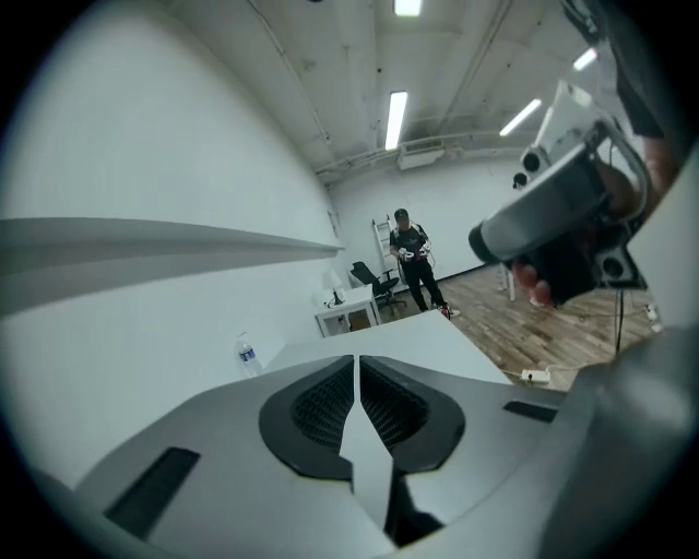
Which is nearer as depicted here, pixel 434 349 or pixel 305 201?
pixel 434 349

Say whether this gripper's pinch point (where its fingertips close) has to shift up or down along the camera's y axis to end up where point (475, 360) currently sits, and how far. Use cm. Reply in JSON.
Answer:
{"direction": "down", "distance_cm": 21.3}

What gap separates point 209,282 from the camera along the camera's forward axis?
59.8 cm

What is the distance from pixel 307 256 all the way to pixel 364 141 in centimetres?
256.5

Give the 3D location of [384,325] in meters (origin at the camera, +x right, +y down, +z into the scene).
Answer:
(0.190, 0.275, 0.904)

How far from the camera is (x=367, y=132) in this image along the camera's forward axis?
2.362 m

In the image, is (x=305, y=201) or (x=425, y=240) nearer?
(x=305, y=201)

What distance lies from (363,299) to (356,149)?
300.7cm

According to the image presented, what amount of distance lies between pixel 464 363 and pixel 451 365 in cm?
4.3

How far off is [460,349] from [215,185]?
3.921 ft

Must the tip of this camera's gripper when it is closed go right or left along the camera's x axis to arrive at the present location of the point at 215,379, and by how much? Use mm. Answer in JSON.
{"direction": "left", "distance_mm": 557}

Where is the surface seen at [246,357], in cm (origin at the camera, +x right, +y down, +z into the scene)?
(-49.2, 37.5, 64.9)

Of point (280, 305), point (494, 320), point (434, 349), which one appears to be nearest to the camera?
point (434, 349)

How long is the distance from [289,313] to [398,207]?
11.847 feet

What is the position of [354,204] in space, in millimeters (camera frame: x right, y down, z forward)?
(70, -1803, 3860)

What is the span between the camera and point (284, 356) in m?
0.868

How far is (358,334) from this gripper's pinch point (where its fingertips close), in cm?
83.5

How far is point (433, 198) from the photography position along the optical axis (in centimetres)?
362.6

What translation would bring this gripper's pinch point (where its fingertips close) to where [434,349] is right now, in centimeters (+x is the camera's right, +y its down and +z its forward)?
(30.8, 22.4, 45.2)

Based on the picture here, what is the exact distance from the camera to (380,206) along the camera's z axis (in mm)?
3798

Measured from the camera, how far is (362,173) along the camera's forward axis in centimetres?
372.4

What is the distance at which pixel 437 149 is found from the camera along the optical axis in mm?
2759

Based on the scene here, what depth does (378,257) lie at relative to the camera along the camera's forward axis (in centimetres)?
396.6

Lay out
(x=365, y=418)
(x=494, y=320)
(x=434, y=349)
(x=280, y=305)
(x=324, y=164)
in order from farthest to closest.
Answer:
(x=324, y=164)
(x=494, y=320)
(x=280, y=305)
(x=434, y=349)
(x=365, y=418)

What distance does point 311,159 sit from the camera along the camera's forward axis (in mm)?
2557

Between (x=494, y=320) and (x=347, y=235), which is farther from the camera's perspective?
(x=347, y=235)

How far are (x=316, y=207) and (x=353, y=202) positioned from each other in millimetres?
1886
